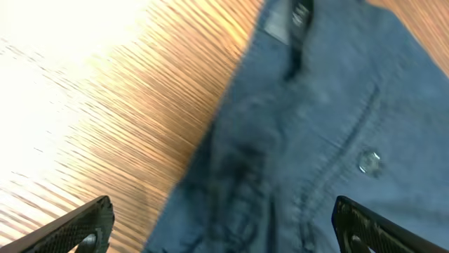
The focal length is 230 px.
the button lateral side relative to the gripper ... right
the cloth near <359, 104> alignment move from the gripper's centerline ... right 10.0 cm / up 1.4 cm
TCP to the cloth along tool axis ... 8.7 cm
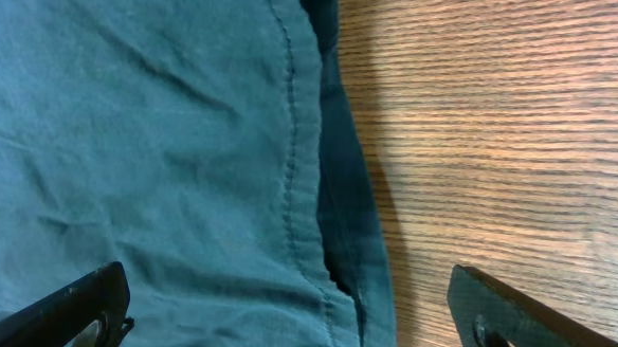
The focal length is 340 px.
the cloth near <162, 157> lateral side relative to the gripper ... left
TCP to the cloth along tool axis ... 7.2 cm
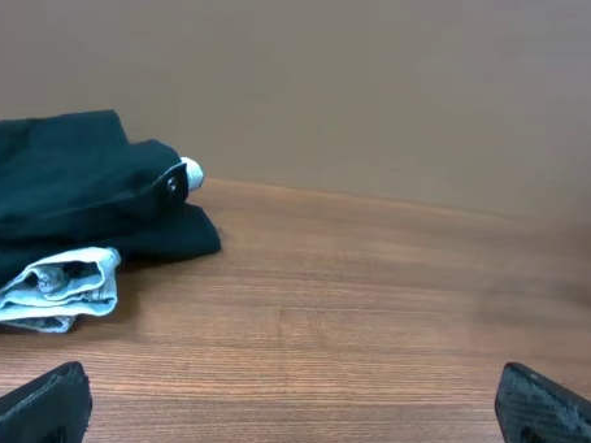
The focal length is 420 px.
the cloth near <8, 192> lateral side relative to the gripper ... left
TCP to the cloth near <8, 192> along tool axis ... 23.2 cm
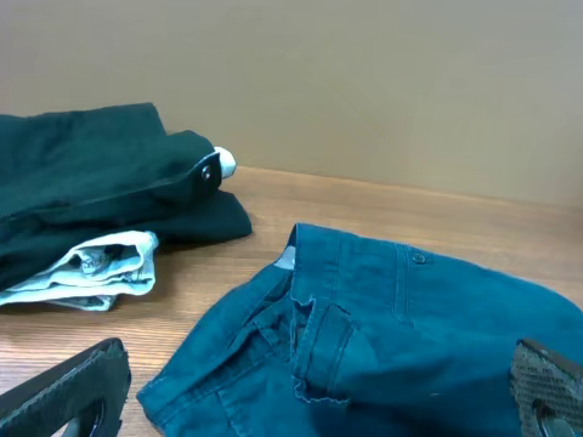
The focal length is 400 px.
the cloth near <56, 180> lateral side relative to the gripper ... left
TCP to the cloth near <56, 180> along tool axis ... 23.3 cm
